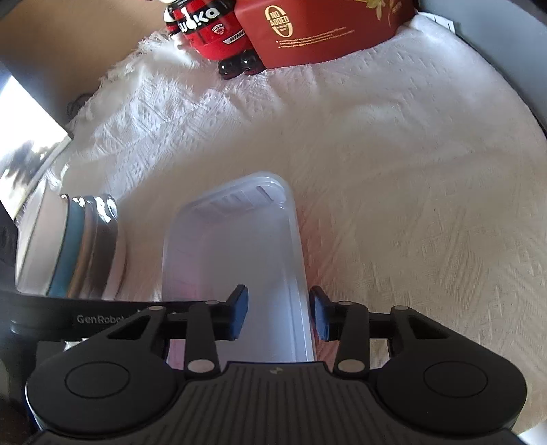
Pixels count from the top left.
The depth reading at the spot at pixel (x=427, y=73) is 8.0 in.
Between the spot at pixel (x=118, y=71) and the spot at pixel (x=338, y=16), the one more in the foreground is the spot at pixel (x=338, y=16).
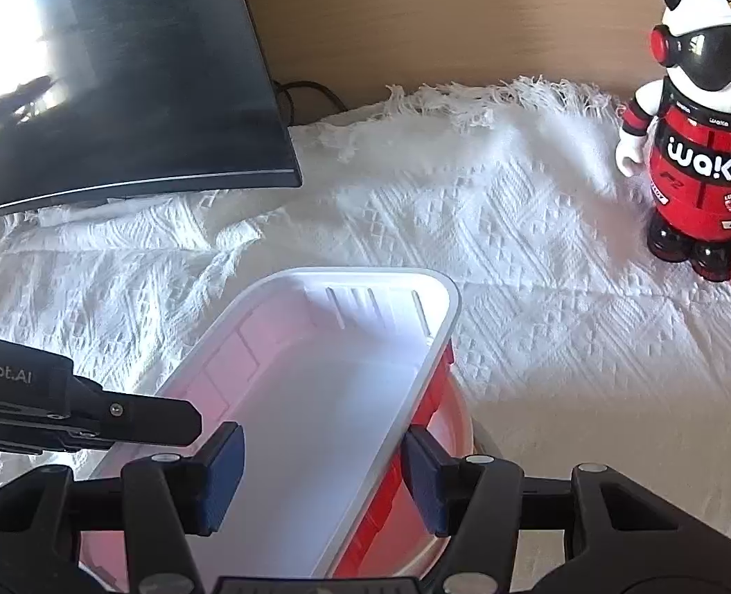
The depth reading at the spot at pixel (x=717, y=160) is 11.4 in.
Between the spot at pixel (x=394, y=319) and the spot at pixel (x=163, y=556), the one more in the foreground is the spot at pixel (x=163, y=556).
